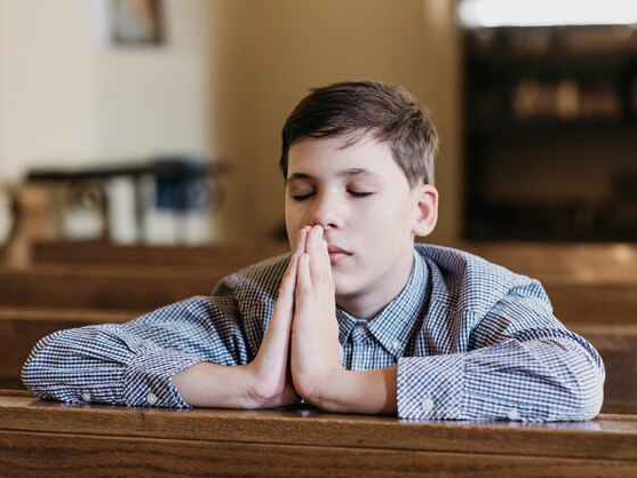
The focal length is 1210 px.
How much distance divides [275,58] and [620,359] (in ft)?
24.7

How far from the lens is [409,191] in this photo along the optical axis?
1700 millimetres

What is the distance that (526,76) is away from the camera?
871cm

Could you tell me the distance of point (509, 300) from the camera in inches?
65.2

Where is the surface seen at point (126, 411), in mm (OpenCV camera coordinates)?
(-223, 200, 1403)

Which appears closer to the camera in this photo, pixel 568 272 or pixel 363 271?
pixel 363 271

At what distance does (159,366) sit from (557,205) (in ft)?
24.5

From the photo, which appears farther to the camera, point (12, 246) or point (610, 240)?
point (610, 240)

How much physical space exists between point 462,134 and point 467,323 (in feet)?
23.0

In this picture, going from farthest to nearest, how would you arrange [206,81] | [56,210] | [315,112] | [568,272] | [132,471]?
[206,81]
[56,210]
[568,272]
[315,112]
[132,471]

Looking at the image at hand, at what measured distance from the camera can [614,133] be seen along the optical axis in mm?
8856

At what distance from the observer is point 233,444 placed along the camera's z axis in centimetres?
133

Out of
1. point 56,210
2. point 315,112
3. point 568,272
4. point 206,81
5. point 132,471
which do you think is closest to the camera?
point 132,471

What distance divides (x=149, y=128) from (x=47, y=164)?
64.7 inches

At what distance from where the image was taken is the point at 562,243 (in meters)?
8.60

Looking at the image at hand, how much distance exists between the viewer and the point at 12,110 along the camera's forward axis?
5.92m

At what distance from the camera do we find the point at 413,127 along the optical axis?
1.70 metres

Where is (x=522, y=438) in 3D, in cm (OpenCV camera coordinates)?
(21, 21, 125)

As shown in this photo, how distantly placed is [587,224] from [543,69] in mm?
1162

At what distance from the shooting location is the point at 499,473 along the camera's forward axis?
1.26 m

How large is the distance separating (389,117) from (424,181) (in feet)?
0.42

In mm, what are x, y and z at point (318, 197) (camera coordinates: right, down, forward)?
(0, -56, 1609)

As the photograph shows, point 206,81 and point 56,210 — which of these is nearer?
point 56,210
